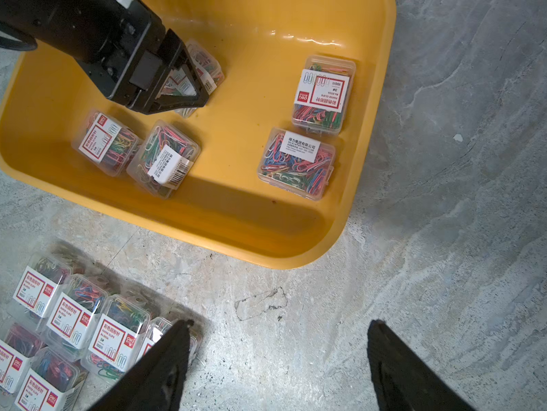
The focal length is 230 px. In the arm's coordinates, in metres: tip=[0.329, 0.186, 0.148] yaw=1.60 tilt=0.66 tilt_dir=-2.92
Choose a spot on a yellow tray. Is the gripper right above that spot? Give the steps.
Yellow tray: at (227, 213)
Going straight down, the gripper lands at: (297, 284)
Gap right in the picture: about -0.076 m
Gap up in the picture: about 0.068 m
Picture right, in the arm's axes = (cos(yaw), sin(yaw)) = (cos(1.60), sin(1.60)) = (-0.029, 1.000)
Picture up, in the arm's axes = (-sin(yaw), cos(yaw)) = (-1.000, -0.029)
Move = gap right * picture right + gap up * picture up = -0.076 * (-0.029, 1.000) + 0.068 * (-1.000, -0.029) = (-0.066, -0.078) m
New position = tip + move = (0.329, 0.186) + (-0.066, -0.078) = (0.263, 0.108) m
Distance to move = sqrt((-0.066)^2 + (-0.078)^2) = 0.102 m
Lined up (within 0.02 m)? 0.102 >= 0.02, so no
